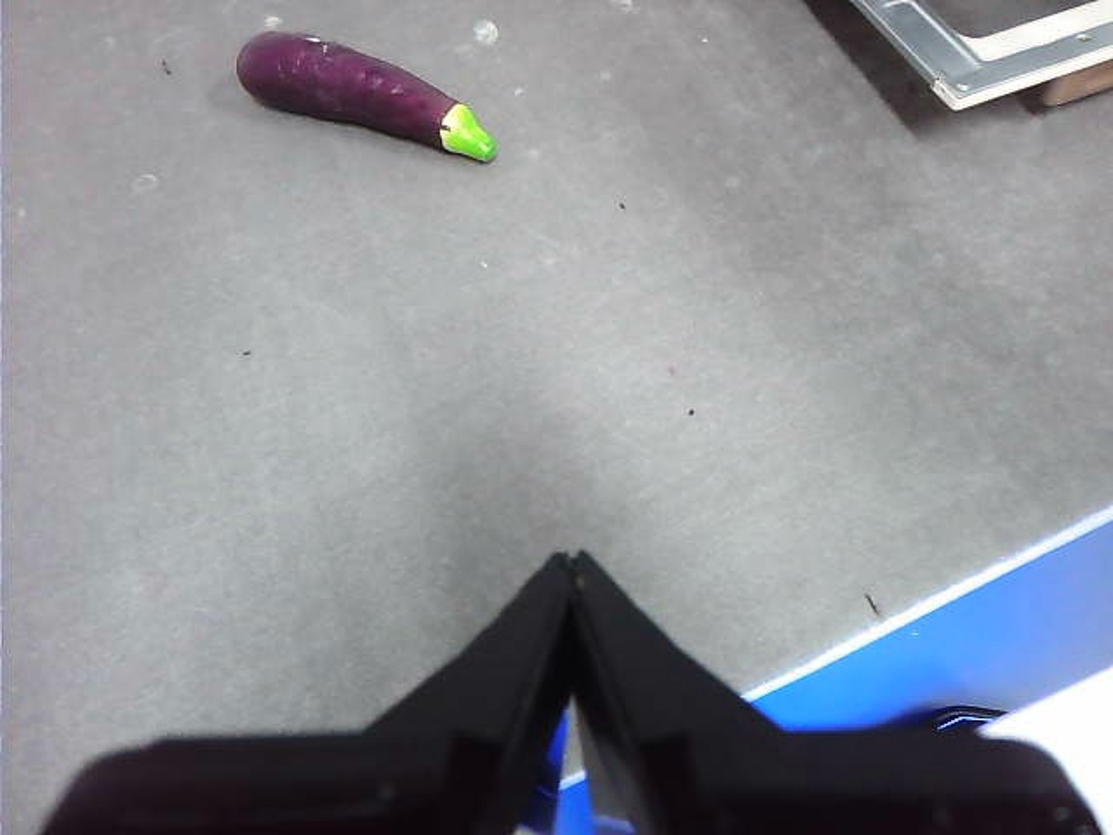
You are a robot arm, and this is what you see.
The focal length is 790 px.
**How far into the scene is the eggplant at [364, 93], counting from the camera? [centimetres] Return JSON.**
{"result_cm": 44.9}

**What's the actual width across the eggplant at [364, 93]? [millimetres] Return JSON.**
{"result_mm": 38}

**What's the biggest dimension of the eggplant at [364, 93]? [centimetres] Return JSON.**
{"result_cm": 15.4}

